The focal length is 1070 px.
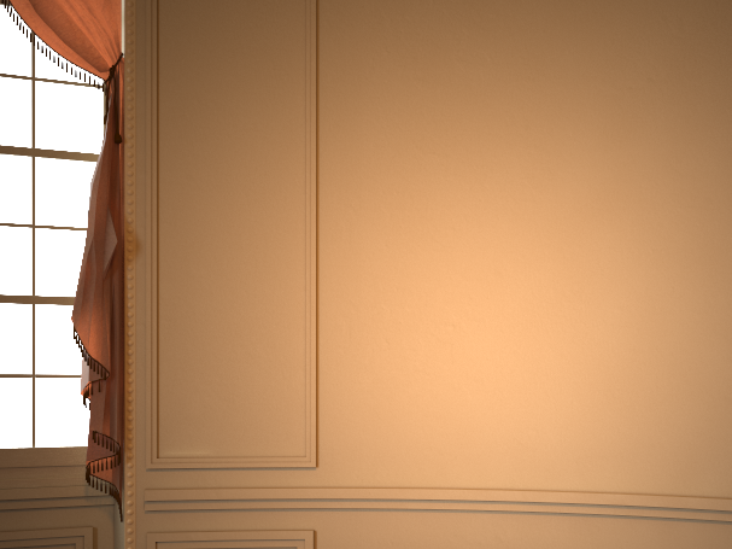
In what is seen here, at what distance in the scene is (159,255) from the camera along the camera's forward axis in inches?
181

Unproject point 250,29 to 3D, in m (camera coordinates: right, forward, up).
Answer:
(-0.48, 4.70, 1.02)

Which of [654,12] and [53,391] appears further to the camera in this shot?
[53,391]

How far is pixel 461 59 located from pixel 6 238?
2.04 metres

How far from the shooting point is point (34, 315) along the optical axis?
4681 mm

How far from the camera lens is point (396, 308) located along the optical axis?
453 centimetres

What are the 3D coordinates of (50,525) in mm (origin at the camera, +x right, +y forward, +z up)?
(-1340, 4622, -1070)

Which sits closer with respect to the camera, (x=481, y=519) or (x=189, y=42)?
(x=481, y=519)

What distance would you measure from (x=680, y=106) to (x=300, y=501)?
223cm

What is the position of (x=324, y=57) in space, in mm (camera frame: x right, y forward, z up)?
(-165, 4675, 910)

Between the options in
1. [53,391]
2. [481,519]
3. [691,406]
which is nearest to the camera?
[691,406]

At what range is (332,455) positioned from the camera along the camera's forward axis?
451 cm

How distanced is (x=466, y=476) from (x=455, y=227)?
1.04 m

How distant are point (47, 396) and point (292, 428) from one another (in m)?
1.05

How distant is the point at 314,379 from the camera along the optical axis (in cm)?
452

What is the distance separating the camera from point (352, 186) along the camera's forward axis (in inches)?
181

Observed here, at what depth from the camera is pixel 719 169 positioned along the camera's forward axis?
4087 mm

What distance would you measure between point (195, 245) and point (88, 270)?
440 mm

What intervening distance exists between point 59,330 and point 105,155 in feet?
2.57

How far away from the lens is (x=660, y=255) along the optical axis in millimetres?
4176

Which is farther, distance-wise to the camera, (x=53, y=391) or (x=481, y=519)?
(x=53, y=391)

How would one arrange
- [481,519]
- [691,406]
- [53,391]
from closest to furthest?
[691,406] → [481,519] → [53,391]

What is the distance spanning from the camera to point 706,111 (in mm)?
4135
